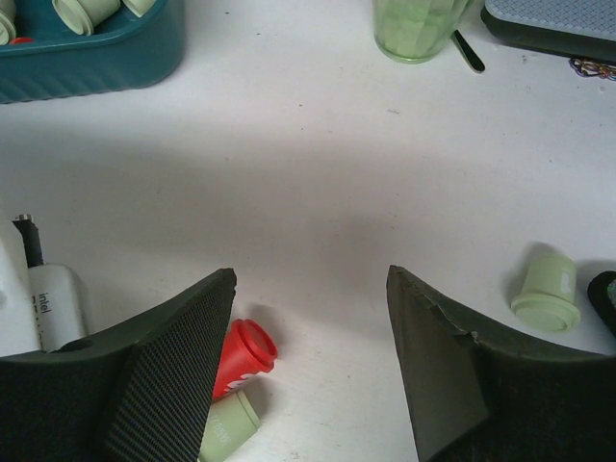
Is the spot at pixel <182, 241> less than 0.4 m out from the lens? Yes.
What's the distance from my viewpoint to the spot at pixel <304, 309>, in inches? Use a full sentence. Seen from the camera, the spot at pixel <304, 309> lies at a depth of 9.8 in.
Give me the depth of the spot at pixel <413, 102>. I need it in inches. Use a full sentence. The spot at pixel <413, 102> appears at a camera distance of 11.8 in.
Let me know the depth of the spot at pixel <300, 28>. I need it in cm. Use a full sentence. The spot at pixel <300, 28> has a depth from the camera of 32.7 cm.
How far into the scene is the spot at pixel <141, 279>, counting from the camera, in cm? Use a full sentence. The depth of the spot at pixel <141, 279> is 25.9 cm.
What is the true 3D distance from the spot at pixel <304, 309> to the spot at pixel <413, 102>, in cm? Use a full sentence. The vector from the spot at pixel <304, 309> to the spot at pixel <413, 102> has a length of 18.4 cm.
